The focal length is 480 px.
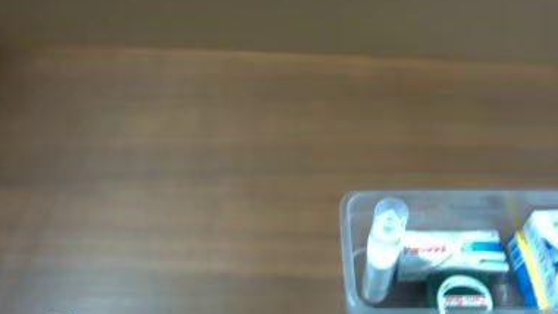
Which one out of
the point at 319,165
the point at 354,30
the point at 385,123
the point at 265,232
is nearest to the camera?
the point at 265,232

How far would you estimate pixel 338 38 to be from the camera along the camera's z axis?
2.396ft

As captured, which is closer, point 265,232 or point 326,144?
point 265,232

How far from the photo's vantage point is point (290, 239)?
55.8cm

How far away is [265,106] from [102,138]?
22.5cm

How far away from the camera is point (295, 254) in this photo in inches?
21.46

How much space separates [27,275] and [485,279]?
49.7 cm

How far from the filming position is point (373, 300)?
49.0 cm

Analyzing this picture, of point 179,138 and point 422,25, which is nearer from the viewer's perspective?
point 179,138

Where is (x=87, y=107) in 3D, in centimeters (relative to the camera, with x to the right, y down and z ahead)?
(-26.8, -6.9, 69.4)

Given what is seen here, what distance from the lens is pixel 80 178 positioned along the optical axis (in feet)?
2.024

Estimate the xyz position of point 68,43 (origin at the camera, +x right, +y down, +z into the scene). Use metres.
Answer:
(-0.326, -0.176, 0.771)

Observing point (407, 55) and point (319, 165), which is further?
point (407, 55)

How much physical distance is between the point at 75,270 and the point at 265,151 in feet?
0.873

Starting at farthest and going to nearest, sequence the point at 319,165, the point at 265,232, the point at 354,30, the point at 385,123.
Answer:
the point at 354,30, the point at 385,123, the point at 319,165, the point at 265,232

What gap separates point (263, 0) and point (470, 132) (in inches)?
13.72

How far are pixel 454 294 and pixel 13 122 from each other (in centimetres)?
60.8

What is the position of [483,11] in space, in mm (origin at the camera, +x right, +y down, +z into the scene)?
(296, -211, 673)

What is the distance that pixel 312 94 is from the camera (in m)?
0.708

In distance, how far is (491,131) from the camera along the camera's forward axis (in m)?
0.663

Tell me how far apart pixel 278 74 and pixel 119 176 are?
10.92 inches

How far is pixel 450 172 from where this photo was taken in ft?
2.028

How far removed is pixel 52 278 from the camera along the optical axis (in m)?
0.531
